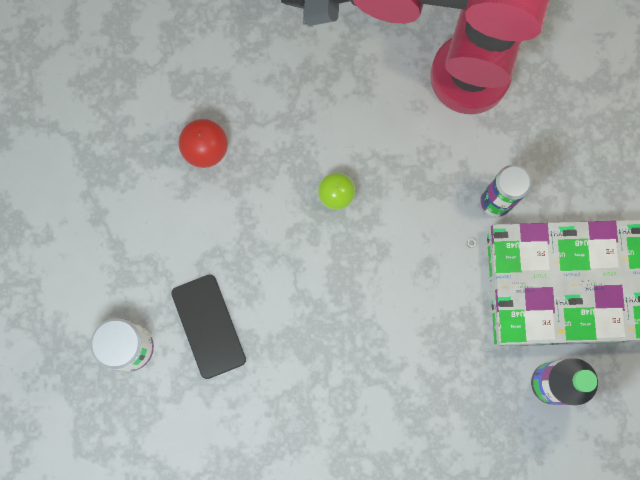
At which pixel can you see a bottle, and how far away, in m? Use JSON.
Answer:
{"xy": [565, 382], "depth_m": 1.229}

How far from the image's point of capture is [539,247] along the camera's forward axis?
135.7 centimetres

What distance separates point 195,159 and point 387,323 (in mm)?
399

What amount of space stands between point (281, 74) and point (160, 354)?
1.645 ft

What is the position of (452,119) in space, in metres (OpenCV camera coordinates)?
(0.220, -0.200, 1.449)

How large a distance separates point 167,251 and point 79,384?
0.249 meters

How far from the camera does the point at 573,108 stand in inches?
57.23

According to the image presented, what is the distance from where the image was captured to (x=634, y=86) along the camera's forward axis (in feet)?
4.793

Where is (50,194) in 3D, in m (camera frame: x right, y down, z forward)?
(-0.439, -0.074, 1.424)

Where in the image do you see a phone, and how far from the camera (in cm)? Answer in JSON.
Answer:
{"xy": [208, 326], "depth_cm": 137.8}

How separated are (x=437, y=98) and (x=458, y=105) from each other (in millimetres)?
49

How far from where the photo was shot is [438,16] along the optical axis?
148.2 centimetres

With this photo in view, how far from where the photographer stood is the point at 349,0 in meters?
1.271

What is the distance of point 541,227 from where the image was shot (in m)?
1.363

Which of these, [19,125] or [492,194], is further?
[19,125]

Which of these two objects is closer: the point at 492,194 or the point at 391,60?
the point at 492,194

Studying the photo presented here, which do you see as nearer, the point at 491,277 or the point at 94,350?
the point at 94,350

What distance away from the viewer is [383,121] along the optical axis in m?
1.448

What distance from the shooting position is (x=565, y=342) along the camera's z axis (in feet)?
4.369
